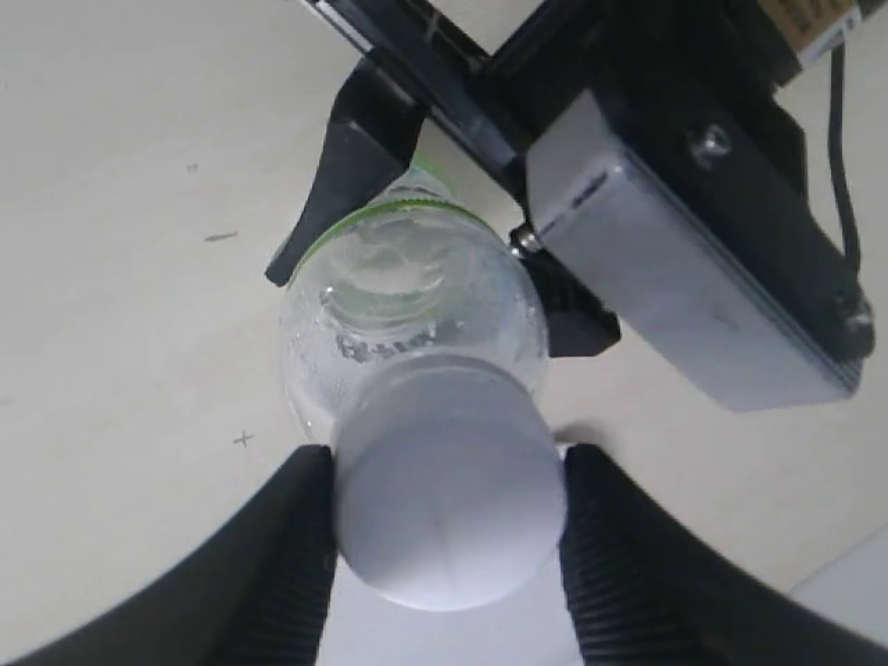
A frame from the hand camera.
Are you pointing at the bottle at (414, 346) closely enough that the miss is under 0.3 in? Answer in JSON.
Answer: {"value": false}
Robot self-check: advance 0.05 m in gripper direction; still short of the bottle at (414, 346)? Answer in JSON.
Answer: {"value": false}
